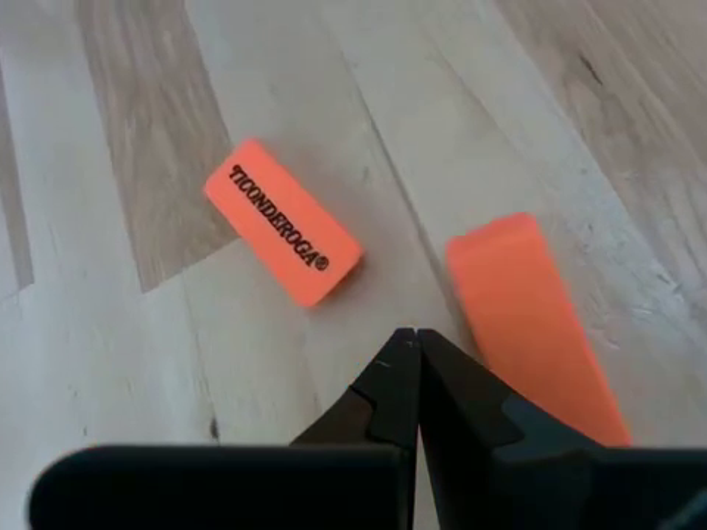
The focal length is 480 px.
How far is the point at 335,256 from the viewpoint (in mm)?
119

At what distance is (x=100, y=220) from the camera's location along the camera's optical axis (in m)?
0.169

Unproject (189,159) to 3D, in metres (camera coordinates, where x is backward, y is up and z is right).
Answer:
(-0.159, 0.034, -0.053)

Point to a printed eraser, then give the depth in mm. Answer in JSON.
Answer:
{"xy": [282, 221], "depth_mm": 127}

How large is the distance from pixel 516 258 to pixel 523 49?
2.22 inches

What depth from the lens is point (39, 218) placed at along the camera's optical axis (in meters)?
0.181

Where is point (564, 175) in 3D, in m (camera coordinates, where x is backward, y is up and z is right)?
(-0.112, 0.021, 0.050)

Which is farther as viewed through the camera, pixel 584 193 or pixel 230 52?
pixel 230 52

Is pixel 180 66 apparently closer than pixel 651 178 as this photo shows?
No

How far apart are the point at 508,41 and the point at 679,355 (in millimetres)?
87

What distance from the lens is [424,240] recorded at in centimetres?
12.2

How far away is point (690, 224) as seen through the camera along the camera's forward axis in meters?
0.100

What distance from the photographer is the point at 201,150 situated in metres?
0.157

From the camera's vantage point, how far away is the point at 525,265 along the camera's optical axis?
0.353 ft

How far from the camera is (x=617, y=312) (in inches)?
4.02

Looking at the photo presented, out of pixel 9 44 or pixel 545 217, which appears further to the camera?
pixel 9 44

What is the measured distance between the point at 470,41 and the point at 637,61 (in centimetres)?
4.1

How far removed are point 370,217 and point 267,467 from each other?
0.099 m
